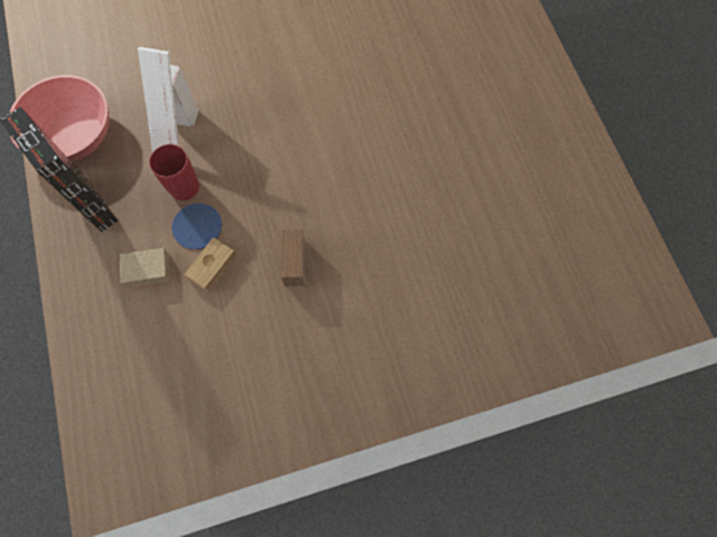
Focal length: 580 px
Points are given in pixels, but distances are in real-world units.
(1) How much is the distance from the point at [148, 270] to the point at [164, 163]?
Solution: 18.5 centimeters
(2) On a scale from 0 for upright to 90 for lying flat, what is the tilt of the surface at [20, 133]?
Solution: 90°
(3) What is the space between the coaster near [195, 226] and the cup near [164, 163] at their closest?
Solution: 1.1 centimeters
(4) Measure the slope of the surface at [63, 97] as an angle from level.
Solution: 56°
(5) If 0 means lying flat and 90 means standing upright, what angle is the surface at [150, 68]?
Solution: 59°
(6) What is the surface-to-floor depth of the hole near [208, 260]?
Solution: 0.7 centimeters
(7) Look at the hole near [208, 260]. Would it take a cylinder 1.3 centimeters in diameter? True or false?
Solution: true
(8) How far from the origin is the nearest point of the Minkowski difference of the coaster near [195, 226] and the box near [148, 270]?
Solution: 2.3 centimeters
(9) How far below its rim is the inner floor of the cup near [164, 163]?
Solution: 9.0 centimeters
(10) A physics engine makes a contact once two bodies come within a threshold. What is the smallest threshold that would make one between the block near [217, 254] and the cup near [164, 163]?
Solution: 9.6 centimeters
